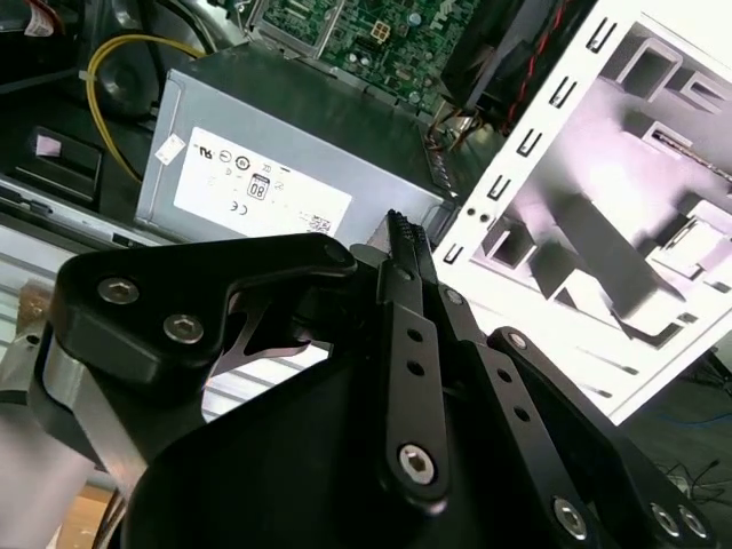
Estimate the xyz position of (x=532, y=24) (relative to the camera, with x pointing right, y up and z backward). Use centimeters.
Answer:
(6.5, 9.6, -17.4)

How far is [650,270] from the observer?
0.896 ft

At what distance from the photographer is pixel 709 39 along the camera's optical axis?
0.990ft

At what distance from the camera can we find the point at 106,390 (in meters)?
0.071

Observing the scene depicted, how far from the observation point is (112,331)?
6.9cm

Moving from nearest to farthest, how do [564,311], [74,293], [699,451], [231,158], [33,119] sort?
[74,293] → [231,158] → [33,119] → [564,311] → [699,451]

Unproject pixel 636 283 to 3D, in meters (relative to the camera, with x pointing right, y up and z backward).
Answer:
(0.163, -0.007, -0.269)

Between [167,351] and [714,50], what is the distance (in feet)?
1.291

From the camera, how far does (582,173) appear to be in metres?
0.361

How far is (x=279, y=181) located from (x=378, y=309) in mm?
128

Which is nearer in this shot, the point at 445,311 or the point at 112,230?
the point at 445,311

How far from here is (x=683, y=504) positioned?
3.21 inches

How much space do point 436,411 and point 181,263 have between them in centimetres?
5.6

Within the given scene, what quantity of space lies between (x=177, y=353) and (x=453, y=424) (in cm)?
5.1

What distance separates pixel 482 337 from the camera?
0.384ft

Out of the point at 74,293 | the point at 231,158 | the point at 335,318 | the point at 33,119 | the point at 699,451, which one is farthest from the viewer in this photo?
the point at 699,451

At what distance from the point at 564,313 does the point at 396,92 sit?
0.890 ft

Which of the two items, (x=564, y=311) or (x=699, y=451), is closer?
(x=564, y=311)

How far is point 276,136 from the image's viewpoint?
202 millimetres

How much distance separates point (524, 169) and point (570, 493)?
14.8 centimetres

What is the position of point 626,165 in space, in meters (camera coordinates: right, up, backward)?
(0.207, 0.085, -0.356)

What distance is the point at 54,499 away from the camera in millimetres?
381
